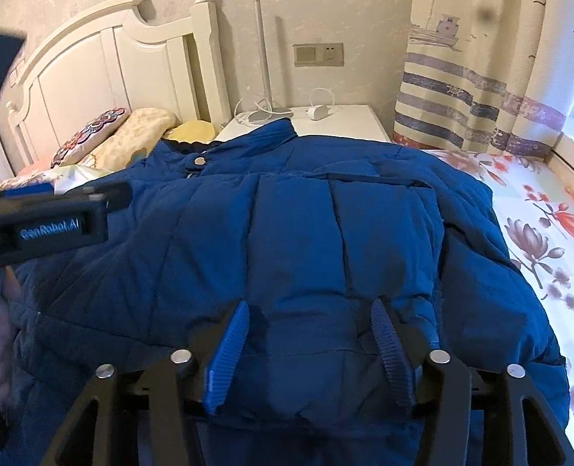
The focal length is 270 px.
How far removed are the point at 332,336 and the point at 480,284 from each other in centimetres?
8.3

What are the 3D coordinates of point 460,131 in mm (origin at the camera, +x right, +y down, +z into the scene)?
(426, -260, 540)

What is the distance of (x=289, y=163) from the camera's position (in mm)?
250

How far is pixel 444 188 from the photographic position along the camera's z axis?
16.8 cm

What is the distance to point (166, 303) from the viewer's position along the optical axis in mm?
119

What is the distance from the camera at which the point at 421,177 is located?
0.597 ft

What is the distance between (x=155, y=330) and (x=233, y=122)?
0.92 m

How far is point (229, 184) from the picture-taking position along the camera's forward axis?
0.587 ft

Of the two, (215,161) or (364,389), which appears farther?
(215,161)

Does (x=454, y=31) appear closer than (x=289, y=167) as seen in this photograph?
No

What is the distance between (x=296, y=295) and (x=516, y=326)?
11.0 centimetres

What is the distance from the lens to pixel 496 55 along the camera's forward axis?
31.3cm

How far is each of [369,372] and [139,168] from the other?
1.074 ft

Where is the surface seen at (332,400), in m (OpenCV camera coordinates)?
(0.016, 0.064, 0.088)

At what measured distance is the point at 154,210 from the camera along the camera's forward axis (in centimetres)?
16.6

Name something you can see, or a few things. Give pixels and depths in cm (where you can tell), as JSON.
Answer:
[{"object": "striped curtain", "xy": [483, 81], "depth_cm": 37.3}, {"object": "white headboard", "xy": [102, 81], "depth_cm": 84.8}, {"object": "floral cover", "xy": [571, 256]}, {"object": "large blue padded jacket", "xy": [308, 230], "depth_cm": 13.8}, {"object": "white nightstand", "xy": [343, 125], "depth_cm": 76.4}]

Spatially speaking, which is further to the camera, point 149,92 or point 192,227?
point 149,92

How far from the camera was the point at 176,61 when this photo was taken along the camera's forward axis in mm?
807
